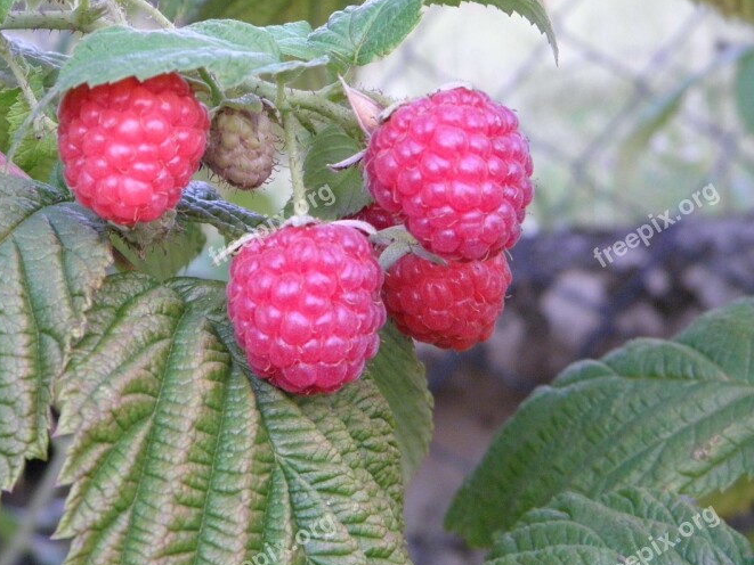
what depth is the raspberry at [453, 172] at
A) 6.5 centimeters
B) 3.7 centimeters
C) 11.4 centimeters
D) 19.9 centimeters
D
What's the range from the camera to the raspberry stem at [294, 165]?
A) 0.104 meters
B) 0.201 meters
B
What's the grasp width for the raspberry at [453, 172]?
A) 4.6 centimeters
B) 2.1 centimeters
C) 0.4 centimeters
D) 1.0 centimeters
B
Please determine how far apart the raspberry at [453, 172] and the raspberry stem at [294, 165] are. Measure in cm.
1.9 centimeters.
